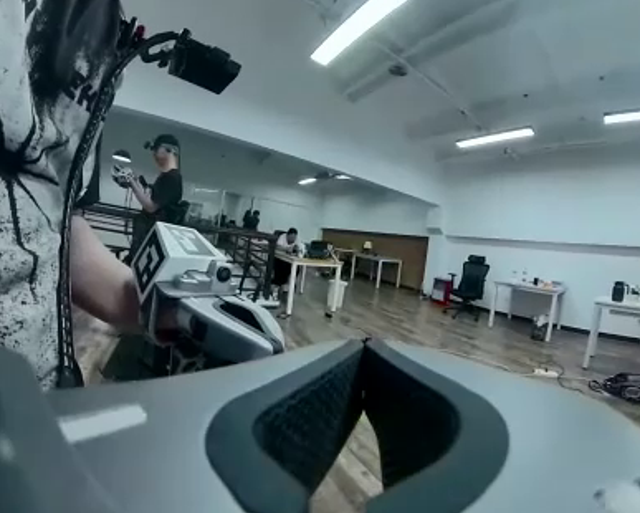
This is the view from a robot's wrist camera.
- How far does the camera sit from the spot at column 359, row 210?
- 656.7cm
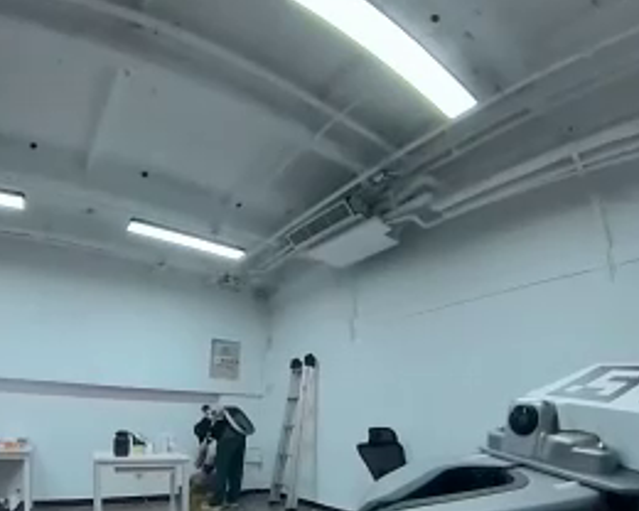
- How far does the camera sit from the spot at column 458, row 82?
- 204.2cm
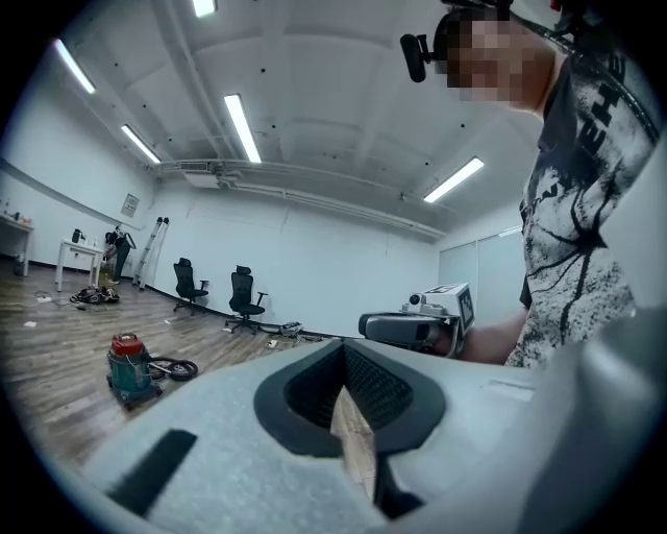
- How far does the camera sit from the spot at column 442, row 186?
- 212.1cm
